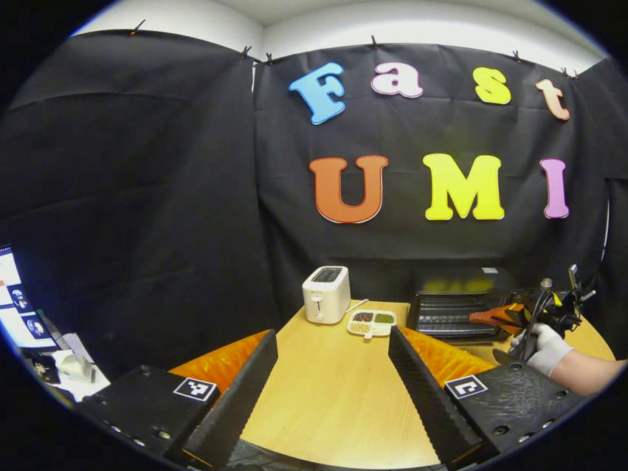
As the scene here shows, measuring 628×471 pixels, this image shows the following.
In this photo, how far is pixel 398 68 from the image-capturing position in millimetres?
697

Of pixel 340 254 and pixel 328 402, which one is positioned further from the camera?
pixel 340 254

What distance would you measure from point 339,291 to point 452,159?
2.229ft

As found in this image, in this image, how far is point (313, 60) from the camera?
2.601 ft

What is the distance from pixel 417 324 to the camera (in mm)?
528

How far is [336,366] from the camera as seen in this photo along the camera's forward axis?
502mm

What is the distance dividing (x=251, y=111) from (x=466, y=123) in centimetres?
86.4

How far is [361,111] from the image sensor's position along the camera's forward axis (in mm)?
807

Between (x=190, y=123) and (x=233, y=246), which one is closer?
(x=190, y=123)

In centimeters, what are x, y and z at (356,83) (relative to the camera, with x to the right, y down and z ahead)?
(15.9, -72.2, 77.9)

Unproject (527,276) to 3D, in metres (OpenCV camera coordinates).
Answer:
(0.861, 0.199, 0.652)

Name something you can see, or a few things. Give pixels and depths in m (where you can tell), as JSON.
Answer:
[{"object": "white toaster", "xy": [326, 294], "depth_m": 0.670}, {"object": "divided sauce dish", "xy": [371, 322], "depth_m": 0.659}, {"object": "meat", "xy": [483, 317]}, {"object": "oven", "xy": [454, 308], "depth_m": 0.611}]

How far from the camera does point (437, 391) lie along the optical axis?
0.207ft

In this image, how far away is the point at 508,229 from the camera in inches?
26.53

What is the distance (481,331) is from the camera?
1.542 feet

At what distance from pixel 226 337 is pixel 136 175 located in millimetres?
725

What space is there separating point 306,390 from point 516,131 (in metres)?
1.201
